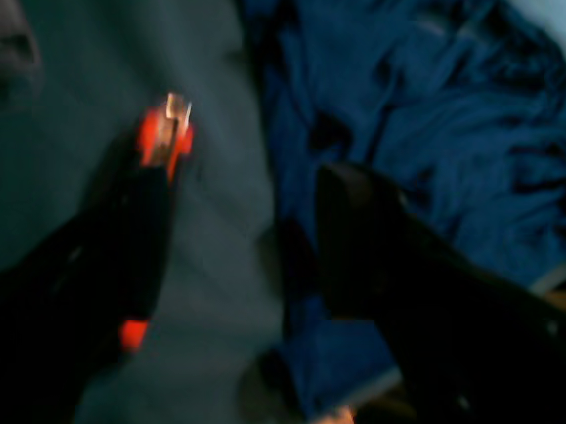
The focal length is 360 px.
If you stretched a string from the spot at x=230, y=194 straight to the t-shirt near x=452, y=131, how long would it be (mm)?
around 245 mm
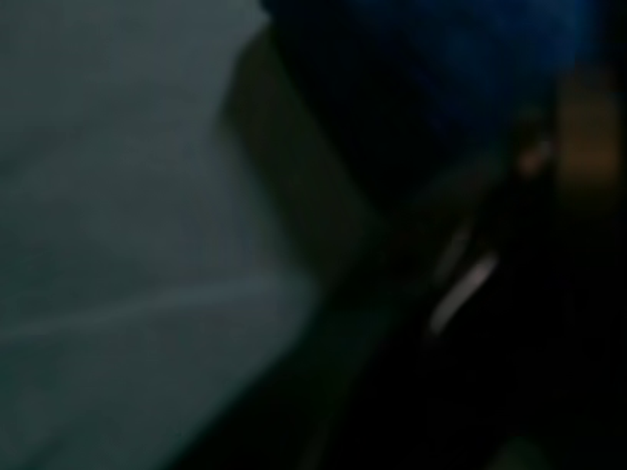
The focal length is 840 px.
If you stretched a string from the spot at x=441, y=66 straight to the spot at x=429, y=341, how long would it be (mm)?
around 66 mm
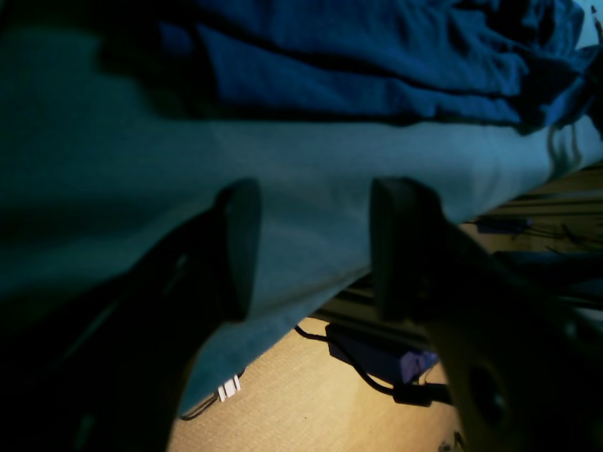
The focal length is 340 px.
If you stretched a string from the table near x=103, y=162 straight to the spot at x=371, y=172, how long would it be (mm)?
around 143 mm
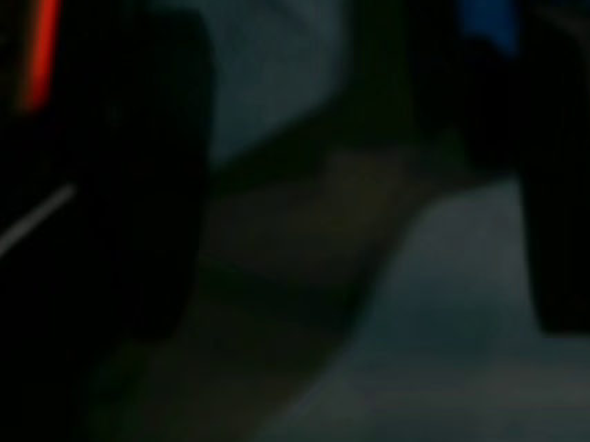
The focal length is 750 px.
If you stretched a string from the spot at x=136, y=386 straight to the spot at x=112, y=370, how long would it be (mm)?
around 5 mm
